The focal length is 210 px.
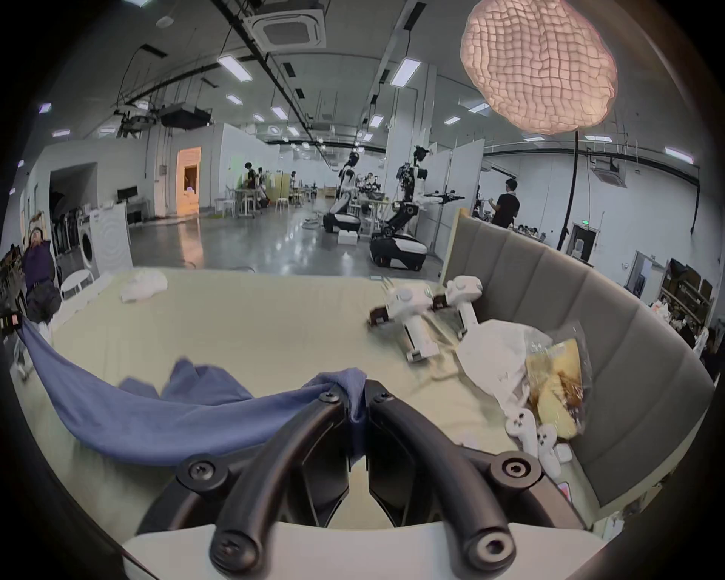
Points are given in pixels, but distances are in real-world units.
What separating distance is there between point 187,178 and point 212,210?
5.718ft

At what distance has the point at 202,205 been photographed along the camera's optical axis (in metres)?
5.213

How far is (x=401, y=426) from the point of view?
0.065 meters

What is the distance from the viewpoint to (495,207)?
3.172 meters

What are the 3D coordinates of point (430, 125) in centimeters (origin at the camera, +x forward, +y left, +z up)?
(445.2, -181.5, 442.8)

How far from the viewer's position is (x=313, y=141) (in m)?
5.783

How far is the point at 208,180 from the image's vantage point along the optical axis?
4916 millimetres

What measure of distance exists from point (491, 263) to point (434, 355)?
0.392 m

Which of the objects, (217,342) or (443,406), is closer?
(443,406)

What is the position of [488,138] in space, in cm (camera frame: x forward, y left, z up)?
(563.4, -459.2, 556.4)

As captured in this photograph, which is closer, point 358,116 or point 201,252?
point 201,252

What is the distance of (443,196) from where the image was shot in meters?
2.171

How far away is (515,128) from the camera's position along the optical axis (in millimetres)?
4443

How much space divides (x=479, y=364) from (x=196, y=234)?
4776mm

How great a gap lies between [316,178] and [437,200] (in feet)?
17.070

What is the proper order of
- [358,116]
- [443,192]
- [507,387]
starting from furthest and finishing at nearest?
[358,116], [443,192], [507,387]

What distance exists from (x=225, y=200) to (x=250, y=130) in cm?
282.2

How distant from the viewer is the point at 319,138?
6006 millimetres

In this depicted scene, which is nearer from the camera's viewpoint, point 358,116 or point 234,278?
point 234,278

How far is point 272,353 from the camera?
19.23 inches

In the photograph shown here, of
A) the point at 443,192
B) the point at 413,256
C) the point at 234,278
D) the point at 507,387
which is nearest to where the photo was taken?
the point at 507,387

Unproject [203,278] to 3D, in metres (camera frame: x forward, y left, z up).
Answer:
(0.783, 0.705, 0.056)

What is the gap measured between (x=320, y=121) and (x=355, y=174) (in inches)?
172.36
